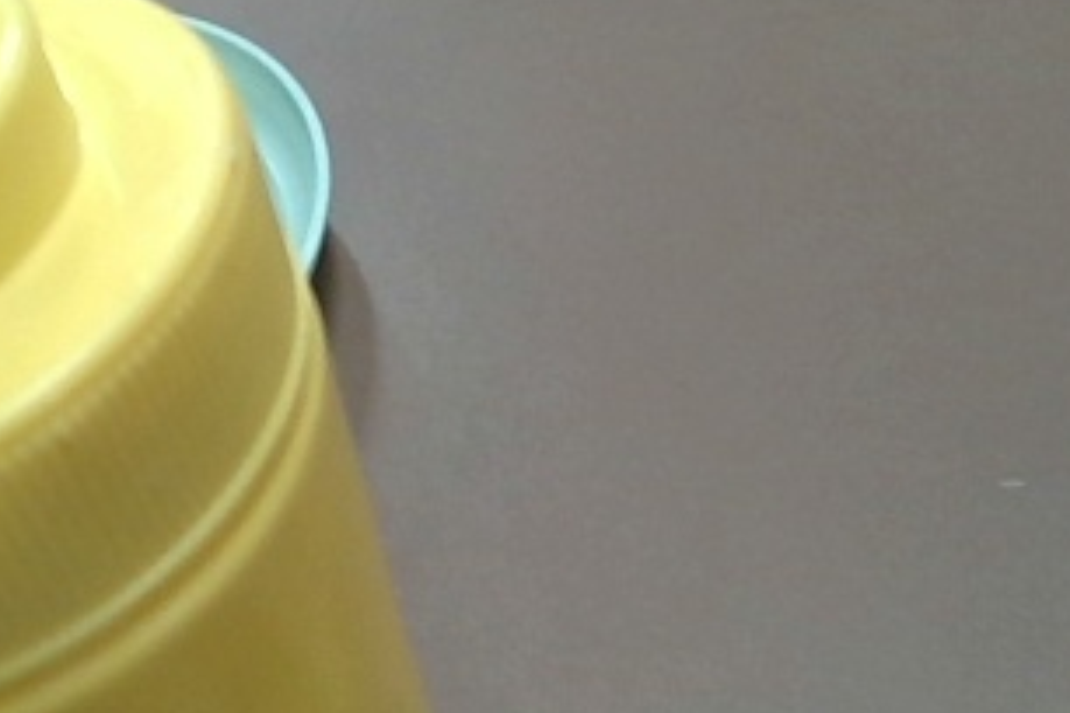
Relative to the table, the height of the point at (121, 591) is 14.8 cm.
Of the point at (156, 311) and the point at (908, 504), the point at (908, 504) is lower.
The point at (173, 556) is 14.8 cm above the table.
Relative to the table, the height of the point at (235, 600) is 13.9 cm.
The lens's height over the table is 22.1 cm.
